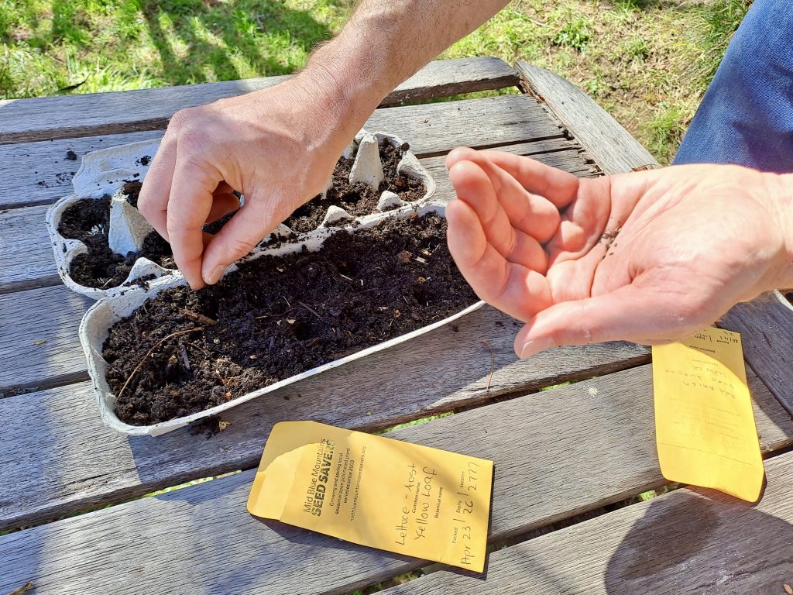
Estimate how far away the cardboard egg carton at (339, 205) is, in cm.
50.4
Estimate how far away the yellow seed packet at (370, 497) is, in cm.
40.1
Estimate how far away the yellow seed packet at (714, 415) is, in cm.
44.9
